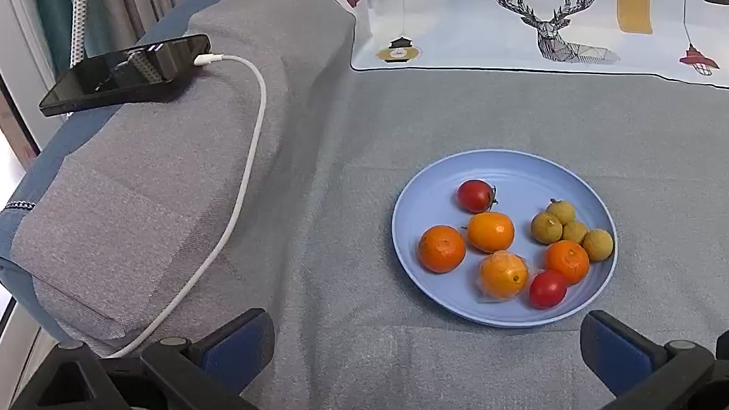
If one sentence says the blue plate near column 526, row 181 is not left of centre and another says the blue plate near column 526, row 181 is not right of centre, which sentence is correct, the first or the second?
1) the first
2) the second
1
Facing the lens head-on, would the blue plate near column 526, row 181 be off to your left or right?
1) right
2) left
2
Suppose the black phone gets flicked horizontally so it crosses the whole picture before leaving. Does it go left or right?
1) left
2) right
2
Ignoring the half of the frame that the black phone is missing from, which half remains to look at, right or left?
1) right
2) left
2
